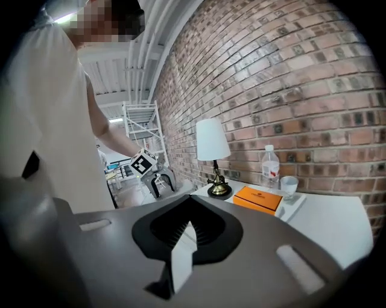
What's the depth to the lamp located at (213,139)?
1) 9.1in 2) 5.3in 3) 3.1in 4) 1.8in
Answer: 1)
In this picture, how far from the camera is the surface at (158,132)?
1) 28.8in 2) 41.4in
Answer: 2)
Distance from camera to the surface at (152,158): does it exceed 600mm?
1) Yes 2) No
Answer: 2)
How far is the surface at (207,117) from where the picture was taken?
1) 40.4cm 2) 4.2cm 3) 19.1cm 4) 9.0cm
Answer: 1)
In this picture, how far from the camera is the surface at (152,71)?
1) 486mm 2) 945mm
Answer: 2)
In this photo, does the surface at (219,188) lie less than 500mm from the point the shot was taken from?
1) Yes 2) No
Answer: 1)
